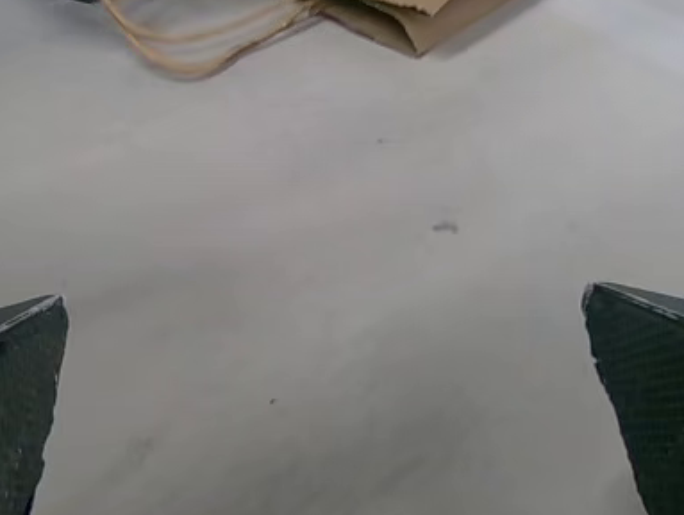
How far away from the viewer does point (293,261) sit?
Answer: roughly 21.1 centimetres
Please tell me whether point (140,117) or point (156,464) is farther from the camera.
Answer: point (140,117)
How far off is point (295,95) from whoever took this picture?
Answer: roughly 27.5 centimetres
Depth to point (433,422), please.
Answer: roughly 17.5 centimetres
